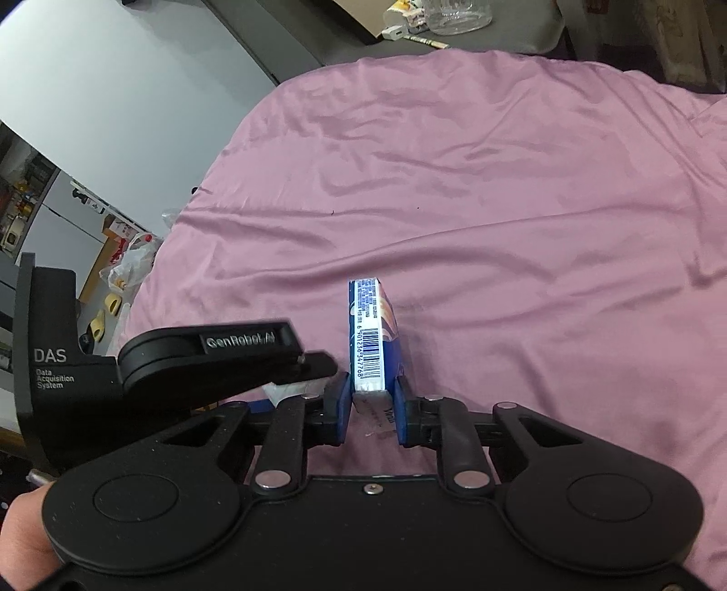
Prompt: How far back from the lens is the surface at (436, 316), in inches?
Response: 8.7 inches

Prompt: Please tell me the depth of the surface at (121, 264) as seen from the camera. Report lengths in inches.
Response: 47.2 inches

Prompt: Let me know the depth of the surface at (254, 367). Report lengths in inches.
Response: 5.6 inches

Prompt: Which is farther from the spot the photo was taken from, the surface at (642, 400) or the surface at (279, 80)?
Response: The surface at (279, 80)

Prompt: the depth at the surface at (351, 255), in inches?
Response: 10.7 inches

Prompt: How far from the surface at (436, 316) is the surface at (254, 367), in inches?
Response: 4.9 inches

Prompt: depth of the surface at (321, 332)
Report lengths in inches.
Response: 10.2 inches

